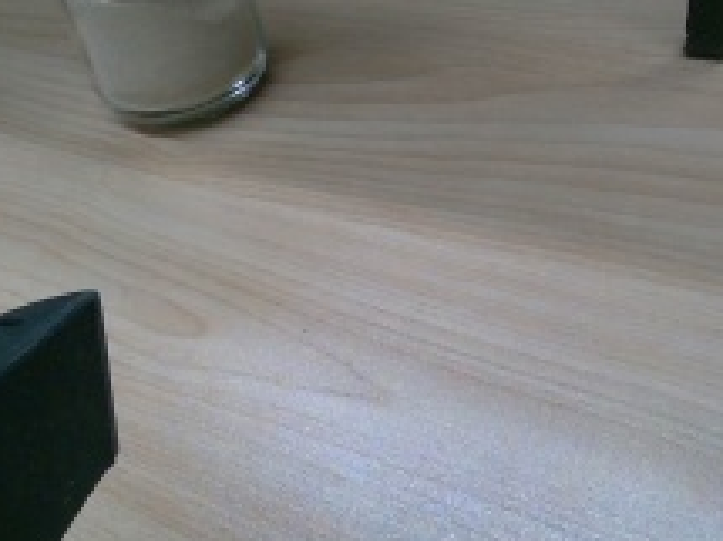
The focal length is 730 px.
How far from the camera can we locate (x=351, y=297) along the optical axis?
148mm

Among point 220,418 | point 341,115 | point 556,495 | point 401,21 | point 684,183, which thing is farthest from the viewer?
point 401,21

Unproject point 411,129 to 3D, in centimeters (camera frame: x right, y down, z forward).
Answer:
(1.3, -3.7, 19.0)

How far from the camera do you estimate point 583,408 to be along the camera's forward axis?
12.1cm

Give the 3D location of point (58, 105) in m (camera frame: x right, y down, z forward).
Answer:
(-0.093, -0.051, 0.228)

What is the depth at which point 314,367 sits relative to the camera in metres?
0.136

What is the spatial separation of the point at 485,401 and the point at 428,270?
0.035 m

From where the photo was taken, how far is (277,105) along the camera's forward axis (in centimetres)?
20.9

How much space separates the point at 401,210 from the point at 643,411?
0.071 metres

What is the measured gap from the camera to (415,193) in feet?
0.559

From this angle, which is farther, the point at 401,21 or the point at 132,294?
the point at 401,21

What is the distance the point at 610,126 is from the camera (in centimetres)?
17.9

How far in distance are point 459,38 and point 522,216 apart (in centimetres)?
8.9

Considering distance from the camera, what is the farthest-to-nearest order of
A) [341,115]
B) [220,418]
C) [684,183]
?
1. [341,115]
2. [684,183]
3. [220,418]

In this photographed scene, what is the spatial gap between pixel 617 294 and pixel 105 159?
0.138m

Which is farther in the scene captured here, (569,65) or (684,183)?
(569,65)

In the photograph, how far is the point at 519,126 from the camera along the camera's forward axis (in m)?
0.184

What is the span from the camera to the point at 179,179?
0.618 ft

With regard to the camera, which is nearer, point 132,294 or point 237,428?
point 237,428

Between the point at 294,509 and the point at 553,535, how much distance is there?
0.040 m

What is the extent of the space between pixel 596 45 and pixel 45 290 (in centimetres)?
16.1

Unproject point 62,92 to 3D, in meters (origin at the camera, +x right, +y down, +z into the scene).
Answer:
(-0.094, -0.056, 0.234)

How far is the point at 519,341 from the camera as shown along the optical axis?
133 millimetres
